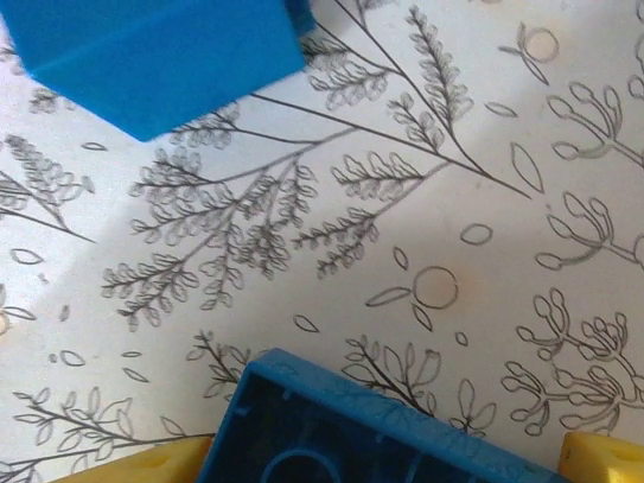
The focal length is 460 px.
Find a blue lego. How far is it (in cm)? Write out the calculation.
Location: (148, 64)
Endpoints: (26, 70), (300, 70)
Span in pixels = 300 − 26 = 274 px
Actual span ≈ 4.6 cm
Depth = focal length × actual span / span in pixels = 460 × 4.6 / 274 = 7.7 cm
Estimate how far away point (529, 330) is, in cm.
9.5
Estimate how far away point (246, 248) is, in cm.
9.6
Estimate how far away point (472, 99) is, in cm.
9.6
